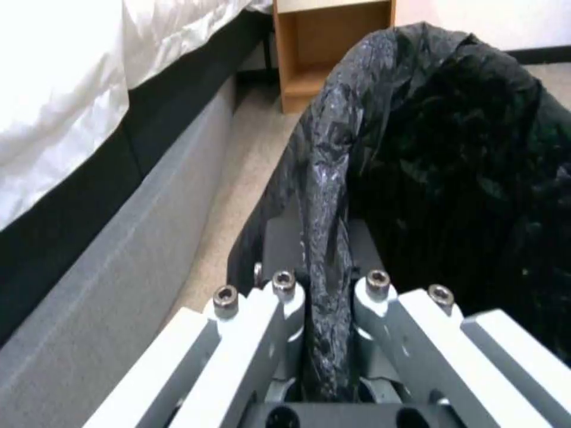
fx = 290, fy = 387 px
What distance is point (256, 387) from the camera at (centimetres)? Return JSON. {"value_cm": 7.3}
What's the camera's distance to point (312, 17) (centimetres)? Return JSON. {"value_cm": 120.5}
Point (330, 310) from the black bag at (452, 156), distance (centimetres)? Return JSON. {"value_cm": 13.3}
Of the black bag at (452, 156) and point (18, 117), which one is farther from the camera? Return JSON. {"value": "point (18, 117)"}
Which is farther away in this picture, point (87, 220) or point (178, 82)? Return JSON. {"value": "point (178, 82)"}
